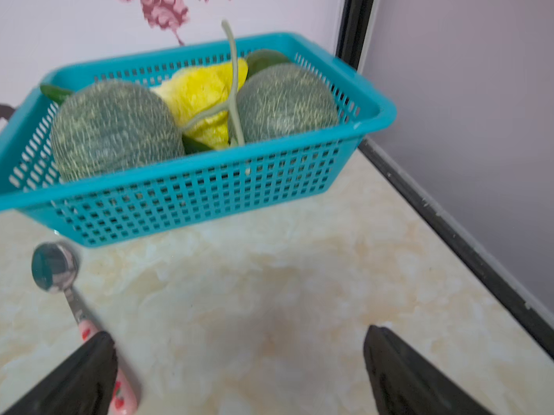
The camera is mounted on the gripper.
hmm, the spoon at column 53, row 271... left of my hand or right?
Going by the photo, left.
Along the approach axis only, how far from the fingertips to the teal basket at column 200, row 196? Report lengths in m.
Something like 0.155 m.
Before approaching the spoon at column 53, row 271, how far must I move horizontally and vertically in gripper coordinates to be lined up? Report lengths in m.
To line the gripper up with the spoon at column 53, row 271 in its own frame, it should move 0.174 m to the left and 0.077 m down.
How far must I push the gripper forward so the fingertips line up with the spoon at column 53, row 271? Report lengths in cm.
12.2 cm along the approach axis.
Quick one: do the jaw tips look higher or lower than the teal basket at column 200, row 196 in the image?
In the image, the jaw tips appear lower than the teal basket at column 200, row 196.
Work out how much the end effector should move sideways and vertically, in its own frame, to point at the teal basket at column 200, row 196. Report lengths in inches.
Shift 1.6 in to the left and 0.8 in down.
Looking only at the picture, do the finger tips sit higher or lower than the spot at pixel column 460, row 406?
In the picture, the finger tips appear higher than the spot at pixel column 460, row 406.
